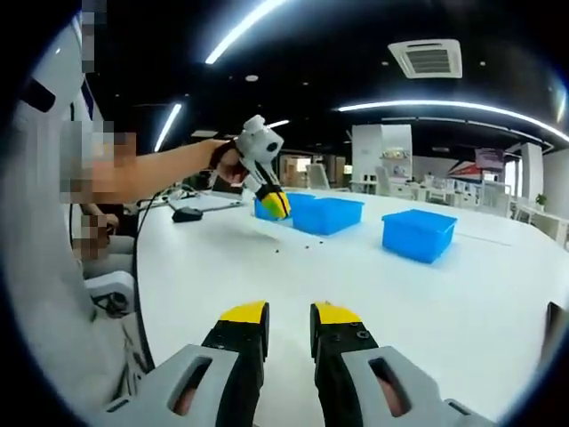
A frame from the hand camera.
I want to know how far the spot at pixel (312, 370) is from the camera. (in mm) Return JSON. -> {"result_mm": 98}
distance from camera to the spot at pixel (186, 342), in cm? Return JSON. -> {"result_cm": 11.2}
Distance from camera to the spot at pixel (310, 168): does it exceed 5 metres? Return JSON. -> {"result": false}
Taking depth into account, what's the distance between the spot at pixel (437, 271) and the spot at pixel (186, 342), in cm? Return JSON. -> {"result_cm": 32.2}
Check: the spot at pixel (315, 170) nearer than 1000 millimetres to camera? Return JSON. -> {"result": false}
